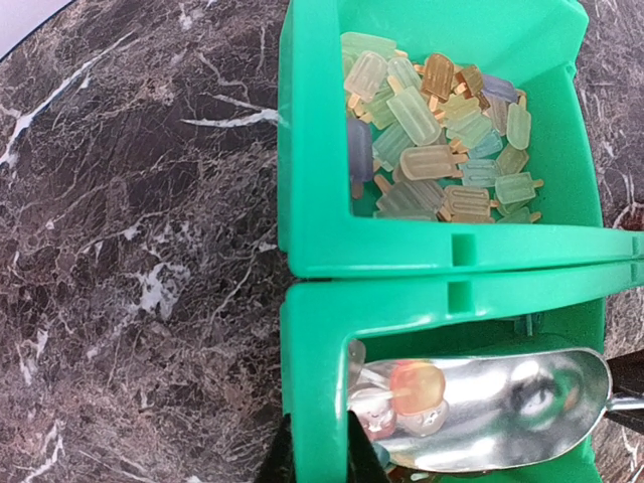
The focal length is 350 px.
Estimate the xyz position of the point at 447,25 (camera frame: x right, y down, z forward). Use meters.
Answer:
(0.063, -0.102, 0.131)

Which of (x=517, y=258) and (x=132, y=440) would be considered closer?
(x=517, y=258)

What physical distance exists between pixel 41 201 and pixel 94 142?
5.1 cm

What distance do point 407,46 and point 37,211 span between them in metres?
0.23

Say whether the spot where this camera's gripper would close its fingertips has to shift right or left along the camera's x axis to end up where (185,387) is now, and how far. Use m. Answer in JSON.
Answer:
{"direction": "left", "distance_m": 0.070}

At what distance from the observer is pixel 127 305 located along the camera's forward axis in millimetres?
166

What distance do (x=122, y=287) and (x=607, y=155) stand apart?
0.34 m

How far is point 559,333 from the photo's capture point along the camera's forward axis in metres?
0.15

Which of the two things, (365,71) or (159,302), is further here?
(159,302)

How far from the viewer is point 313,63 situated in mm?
63

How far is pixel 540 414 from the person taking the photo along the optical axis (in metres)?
0.11

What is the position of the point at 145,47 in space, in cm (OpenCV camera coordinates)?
(-10.8, -12.5, 18.0)

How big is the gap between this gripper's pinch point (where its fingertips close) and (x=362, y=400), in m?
0.02

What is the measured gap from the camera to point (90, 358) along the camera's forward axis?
0.16 metres

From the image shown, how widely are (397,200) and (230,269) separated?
8.7cm

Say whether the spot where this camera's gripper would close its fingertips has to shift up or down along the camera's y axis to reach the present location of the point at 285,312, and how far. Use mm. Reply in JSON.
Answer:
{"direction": "up", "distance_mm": 42}

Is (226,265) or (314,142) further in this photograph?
(226,265)

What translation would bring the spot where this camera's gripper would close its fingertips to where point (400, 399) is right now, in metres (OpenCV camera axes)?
(0.028, 0.000, 0.016)

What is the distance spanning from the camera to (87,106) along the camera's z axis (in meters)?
0.17

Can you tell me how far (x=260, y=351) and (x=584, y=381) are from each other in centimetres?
15.1

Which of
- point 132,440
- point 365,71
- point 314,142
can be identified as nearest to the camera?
point 314,142

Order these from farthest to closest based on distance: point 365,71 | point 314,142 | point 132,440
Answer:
point 132,440, point 365,71, point 314,142

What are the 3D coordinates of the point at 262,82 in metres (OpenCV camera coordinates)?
(-0.029, -0.091, 0.180)

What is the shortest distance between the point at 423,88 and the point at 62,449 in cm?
29.7

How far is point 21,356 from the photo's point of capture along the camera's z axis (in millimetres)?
159

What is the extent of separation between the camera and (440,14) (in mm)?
125

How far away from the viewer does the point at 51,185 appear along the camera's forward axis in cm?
16.9
